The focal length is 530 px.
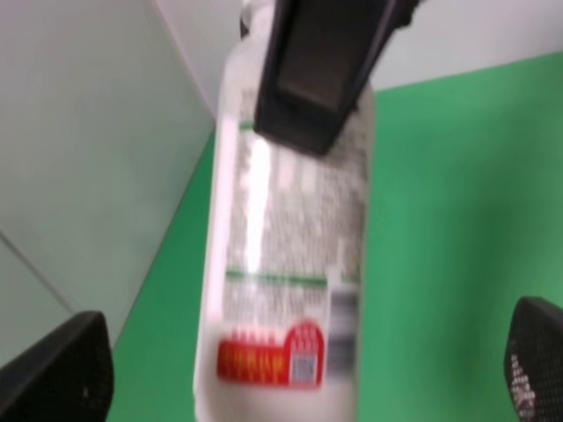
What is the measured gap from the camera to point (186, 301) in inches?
21.08

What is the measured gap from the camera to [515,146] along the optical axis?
488mm

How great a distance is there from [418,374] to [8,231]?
0.356m

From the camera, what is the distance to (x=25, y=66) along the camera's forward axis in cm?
49.1

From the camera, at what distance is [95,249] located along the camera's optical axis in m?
0.545

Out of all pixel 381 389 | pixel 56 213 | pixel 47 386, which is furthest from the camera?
pixel 56 213

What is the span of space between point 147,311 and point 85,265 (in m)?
0.077

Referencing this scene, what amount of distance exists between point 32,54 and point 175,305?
272 mm

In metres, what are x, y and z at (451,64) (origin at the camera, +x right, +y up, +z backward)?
(0.188, 0.171, -0.611)

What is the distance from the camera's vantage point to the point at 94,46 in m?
0.575

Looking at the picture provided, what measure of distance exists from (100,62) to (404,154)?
1.101 ft

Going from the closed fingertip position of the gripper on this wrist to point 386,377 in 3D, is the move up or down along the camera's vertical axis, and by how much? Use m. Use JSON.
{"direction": "down", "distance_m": 0.086}

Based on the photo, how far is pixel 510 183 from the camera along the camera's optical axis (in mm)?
461

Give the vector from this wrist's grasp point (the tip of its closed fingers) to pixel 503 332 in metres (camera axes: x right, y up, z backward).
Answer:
(0.038, 0.007, 0.020)

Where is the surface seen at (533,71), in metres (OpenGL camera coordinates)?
(0.255, 0.148, -0.556)

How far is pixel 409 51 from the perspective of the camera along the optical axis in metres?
0.613

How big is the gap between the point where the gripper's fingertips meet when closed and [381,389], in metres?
0.276

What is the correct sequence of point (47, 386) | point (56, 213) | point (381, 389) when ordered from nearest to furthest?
point (47, 386)
point (381, 389)
point (56, 213)

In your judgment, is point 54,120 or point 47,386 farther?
point 54,120

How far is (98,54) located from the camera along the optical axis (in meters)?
0.578

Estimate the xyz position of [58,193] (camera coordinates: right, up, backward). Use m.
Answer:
(-0.215, 0.020, -0.508)

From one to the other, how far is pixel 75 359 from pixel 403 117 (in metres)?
0.523

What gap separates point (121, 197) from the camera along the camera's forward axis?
589mm

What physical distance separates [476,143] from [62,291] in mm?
415

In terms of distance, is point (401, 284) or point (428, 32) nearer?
point (401, 284)

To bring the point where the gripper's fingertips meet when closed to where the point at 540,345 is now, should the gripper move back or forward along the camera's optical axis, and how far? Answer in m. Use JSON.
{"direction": "back", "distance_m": 0.028}

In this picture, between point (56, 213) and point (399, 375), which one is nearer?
point (399, 375)
